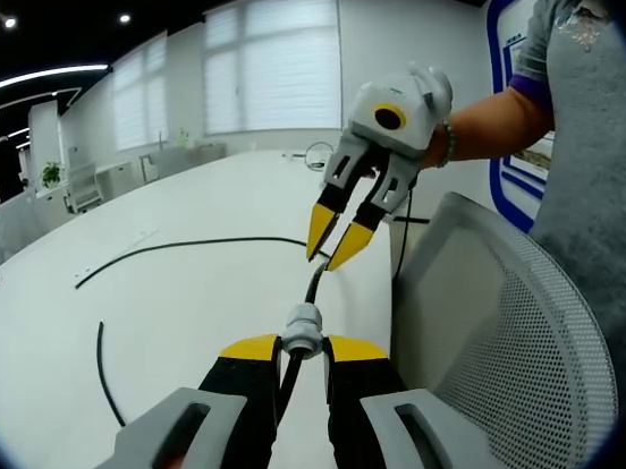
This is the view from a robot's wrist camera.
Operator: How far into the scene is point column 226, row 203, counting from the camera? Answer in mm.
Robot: About 739 millimeters from the camera.
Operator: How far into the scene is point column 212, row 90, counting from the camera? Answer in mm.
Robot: About 2414 millimeters from the camera.
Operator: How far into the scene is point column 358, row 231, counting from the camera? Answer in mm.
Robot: About 205 millimeters from the camera.
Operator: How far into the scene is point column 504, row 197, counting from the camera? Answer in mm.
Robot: About 1642 millimeters from the camera.
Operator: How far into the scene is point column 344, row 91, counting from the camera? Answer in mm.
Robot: About 2102 millimeters from the camera.
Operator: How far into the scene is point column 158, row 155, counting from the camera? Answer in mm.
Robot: About 1441 millimeters from the camera.
